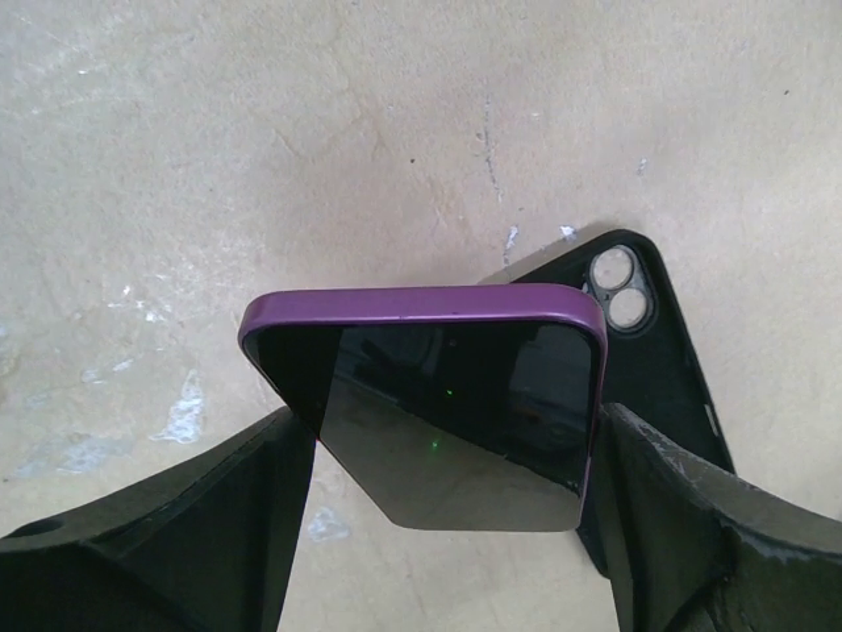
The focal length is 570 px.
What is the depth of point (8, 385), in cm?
18.7
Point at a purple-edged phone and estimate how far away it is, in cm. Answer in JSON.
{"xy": [440, 378], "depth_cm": 11.3}
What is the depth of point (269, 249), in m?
0.191
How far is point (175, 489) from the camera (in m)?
0.088
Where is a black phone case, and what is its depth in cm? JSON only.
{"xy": [651, 374], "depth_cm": 23.3}
